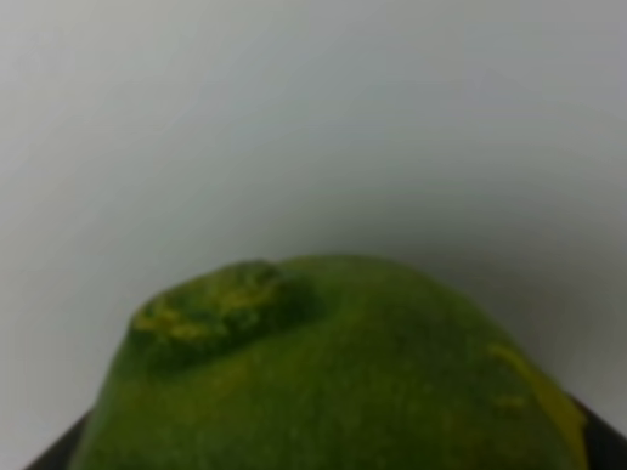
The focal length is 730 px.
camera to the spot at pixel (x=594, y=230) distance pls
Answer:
About 11.9 centimeters.
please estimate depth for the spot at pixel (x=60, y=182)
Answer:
About 11.7 centimeters.
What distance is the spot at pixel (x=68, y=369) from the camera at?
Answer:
About 12.8 centimeters.
